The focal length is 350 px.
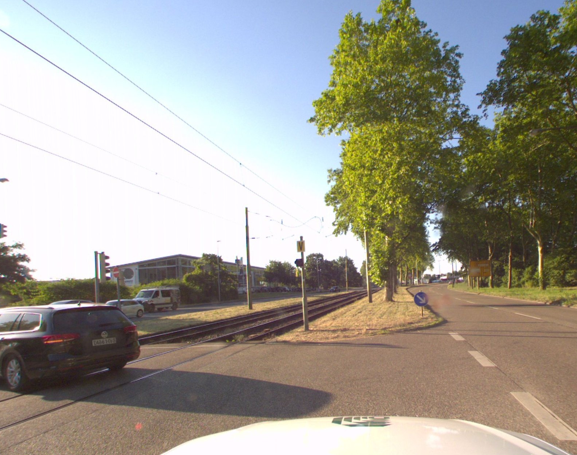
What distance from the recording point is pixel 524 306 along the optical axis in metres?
17.8

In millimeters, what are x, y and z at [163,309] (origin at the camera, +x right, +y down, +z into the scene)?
(-14138, 9640, 43782)

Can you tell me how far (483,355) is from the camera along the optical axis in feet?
20.5

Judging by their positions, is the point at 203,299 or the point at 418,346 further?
the point at 203,299

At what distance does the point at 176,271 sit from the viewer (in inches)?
3191

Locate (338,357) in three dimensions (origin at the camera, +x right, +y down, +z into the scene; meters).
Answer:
(1.05, 2.67, 7.04)

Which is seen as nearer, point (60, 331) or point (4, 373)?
point (60, 331)

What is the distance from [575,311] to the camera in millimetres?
13665

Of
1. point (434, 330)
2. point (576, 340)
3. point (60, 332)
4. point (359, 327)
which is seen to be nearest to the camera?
point (60, 332)

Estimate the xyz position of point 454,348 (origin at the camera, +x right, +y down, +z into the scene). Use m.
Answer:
(3.74, 2.66, 7.18)

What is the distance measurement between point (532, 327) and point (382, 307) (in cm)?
1005

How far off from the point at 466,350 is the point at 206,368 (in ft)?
17.7

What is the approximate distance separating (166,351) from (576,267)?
38570 mm

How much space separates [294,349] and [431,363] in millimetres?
3646

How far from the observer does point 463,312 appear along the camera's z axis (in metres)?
15.8

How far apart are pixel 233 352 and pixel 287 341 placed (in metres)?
1.73

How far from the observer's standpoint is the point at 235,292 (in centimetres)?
6727

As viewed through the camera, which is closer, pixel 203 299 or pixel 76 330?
pixel 76 330

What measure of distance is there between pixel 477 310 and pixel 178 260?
72.7 meters

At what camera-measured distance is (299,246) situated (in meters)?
12.6

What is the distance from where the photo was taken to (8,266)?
101ft

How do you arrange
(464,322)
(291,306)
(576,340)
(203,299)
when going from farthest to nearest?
(203,299) > (291,306) > (464,322) > (576,340)

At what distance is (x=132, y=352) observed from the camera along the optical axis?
723 cm
